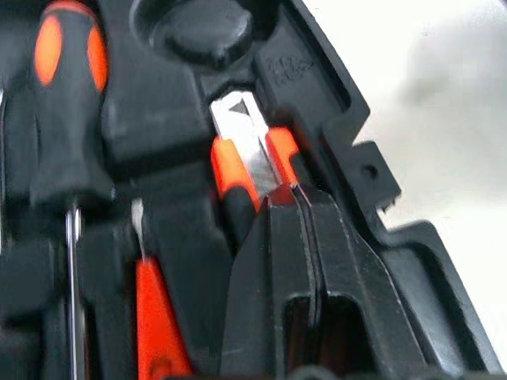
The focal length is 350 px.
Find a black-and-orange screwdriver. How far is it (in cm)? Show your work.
Position in the image: (70, 182)
Endpoints: (30, 193), (111, 195)
Size in the image = √((111 − 30)² + (195 − 193)²) = 81 px
Real size ≈ 2.3 cm
Depth = focal length × real size / size in the image = 350 × 2.3 / 81 = 9.9 cm
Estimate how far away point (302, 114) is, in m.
0.11
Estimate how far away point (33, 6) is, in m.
0.13
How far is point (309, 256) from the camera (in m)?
0.06
